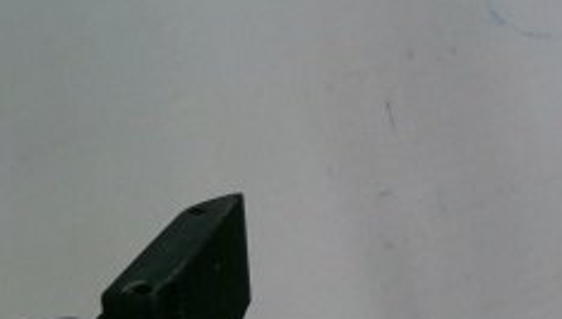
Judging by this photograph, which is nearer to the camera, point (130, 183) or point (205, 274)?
point (205, 274)

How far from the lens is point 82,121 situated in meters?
0.266

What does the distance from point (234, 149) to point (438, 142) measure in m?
0.103

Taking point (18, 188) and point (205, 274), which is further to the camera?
point (18, 188)

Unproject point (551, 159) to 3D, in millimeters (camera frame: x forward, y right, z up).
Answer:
(261, 144, 1)

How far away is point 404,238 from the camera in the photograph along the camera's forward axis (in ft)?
0.871

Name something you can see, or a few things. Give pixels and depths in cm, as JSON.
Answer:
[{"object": "white sheet", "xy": [366, 92], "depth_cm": 26.1}]

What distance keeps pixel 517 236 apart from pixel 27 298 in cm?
25.0

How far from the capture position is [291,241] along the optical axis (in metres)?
0.267

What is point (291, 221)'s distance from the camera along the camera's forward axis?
0.266 meters

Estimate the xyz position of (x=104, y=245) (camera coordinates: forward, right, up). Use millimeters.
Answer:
(269, -84, -43)

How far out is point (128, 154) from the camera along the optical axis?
26.6 centimetres

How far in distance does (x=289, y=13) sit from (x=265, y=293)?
140 millimetres

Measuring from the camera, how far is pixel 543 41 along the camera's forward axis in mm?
257

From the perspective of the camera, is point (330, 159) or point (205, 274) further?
point (330, 159)

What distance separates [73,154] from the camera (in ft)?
0.876

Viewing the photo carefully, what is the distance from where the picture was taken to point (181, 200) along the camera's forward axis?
267 mm

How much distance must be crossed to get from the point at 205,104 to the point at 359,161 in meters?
0.080
